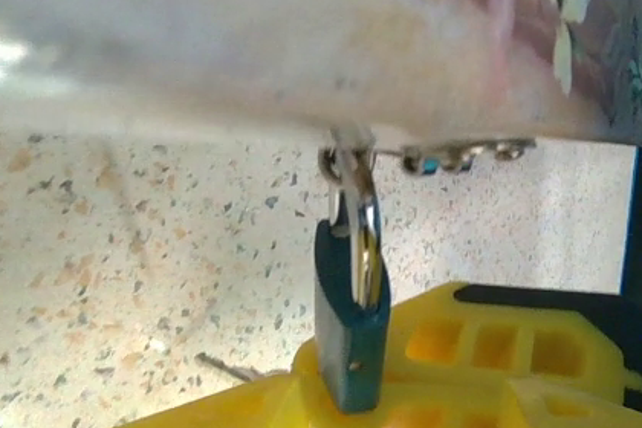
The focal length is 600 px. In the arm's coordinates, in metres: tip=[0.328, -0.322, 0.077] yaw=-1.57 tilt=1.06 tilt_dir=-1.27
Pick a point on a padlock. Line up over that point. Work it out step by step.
Padlock: at (352, 311)
Spot straight below the gripper: (328, 380)
Error right in the picture ≈ 0.001 m
Error up in the picture ≈ 0.013 m
Picture right, in the arm's axes = (cos(yaw), sin(yaw)) = (cos(-1.57), sin(-1.57)) = (0.001, -1.000)
Picture up, in the arm's axes = (-sin(yaw), cos(yaw)) = (1.000, 0.001)
Move = error right · picture right + error up · picture up = 0.001 · (0.001, -1.000) + 0.013 · (1.000, 0.001) = (0.013, -0.001) m
Target = tip + move = (0.328, -0.322) + (0.013, -0.001) = (0.341, -0.323) m
Distance to move = √(0.013² + (-0.001)²) = 0.013 m
Lined up to begin with (within 0.02 m)? 0.013 < 0.02, so yes
